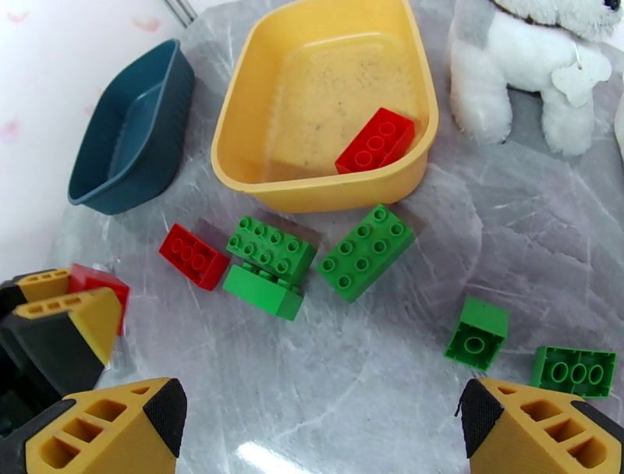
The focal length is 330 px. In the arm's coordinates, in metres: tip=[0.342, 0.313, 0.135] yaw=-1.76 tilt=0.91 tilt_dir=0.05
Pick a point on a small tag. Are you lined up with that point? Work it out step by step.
Small tag: at (575, 81)
Going straight down, the gripper lands at: (380, 383)
Offset right in the image: about 0.165 m
Offset up in the image: about 0.165 m
Image right, in the arm's axes = (cos(yaw), sin(yaw)) = (cos(-1.76), sin(-1.76)) = (-0.188, -0.982)
Image up, in the arm's axes = (-sin(yaw), cos(yaw)) = (0.982, -0.188)
Move = offset right * image right + offset up * image up = 0.165 * (-0.188, -0.982) + 0.165 * (0.982, -0.188) = (0.131, -0.193) m
Target = tip + move = (0.342, 0.313) + (0.131, -0.193) = (0.473, 0.120) m
Distance to move = sqrt(0.131^2 + (-0.193)^2) = 0.233 m
Lined up (within 0.02 m)? 0.233 >= 0.02, so no
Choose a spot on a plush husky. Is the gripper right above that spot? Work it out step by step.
Plush husky: at (527, 45)
Going straight down, the gripper lands at: (380, 383)
Offset right in the image: about 0.129 m
Offset up in the image: about 0.183 m
Image right, in the arm's axes = (cos(yaw), sin(yaw)) = (cos(-1.76), sin(-1.76)) = (-0.188, -0.982)
Image up, in the arm's axes = (-sin(yaw), cos(yaw)) = (0.982, -0.188)
Move = offset right * image right + offset up * image up = 0.129 * (-0.188, -0.982) + 0.183 * (0.982, -0.188) = (0.155, -0.161) m
Target = tip + move = (0.342, 0.313) + (0.155, -0.161) = (0.497, 0.152) m
Distance to move = sqrt(0.155^2 + (-0.161)^2) = 0.223 m
Lined up (within 0.02 m)? 0.223 >= 0.02, so no
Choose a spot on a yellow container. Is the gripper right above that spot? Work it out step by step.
Yellow container: at (321, 63)
Going straight down, the gripper lands at: (380, 383)
Offset right in the image: about -0.035 m
Offset up in the image: about 0.307 m
Image right, in the arm's axes = (cos(yaw), sin(yaw)) = (cos(-1.76), sin(-1.76)) = (-0.188, -0.982)
Image up, in the arm's axes = (-sin(yaw), cos(yaw)) = (0.982, -0.188)
Move = offset right * image right + offset up * image up = -0.035 * (-0.188, -0.982) + 0.307 * (0.982, -0.188) = (0.308, -0.023) m
Target = tip + move = (0.342, 0.313) + (0.308, -0.023) = (0.650, 0.290) m
Distance to move = sqrt(0.308^2 + (-0.023)^2) = 0.309 m
Lined up (within 0.02 m)? 0.309 >= 0.02, so no
